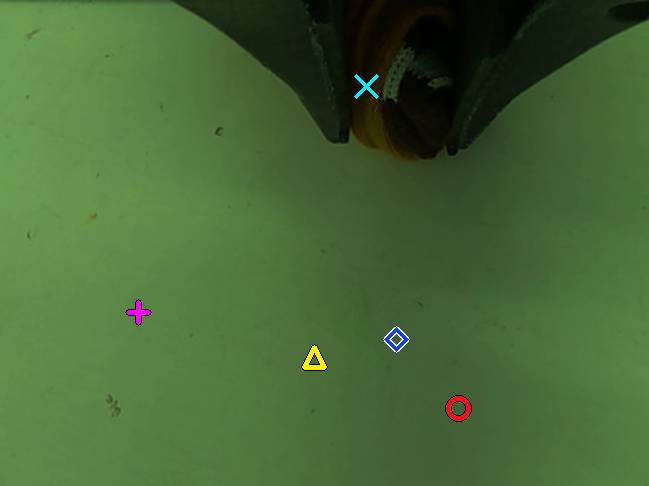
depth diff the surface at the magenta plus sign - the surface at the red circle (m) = 0.040
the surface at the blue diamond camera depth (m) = 0.137
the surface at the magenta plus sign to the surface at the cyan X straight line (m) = 0.082
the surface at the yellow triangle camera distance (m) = 0.143
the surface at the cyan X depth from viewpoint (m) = 0.131
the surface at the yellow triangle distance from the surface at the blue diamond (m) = 0.019
